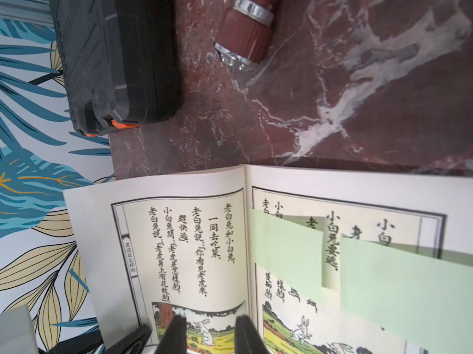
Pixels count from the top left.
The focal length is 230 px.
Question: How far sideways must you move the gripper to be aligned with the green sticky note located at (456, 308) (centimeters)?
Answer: 12.6 cm to the right.

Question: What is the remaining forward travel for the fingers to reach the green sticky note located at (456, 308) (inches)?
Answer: 0.8 in.

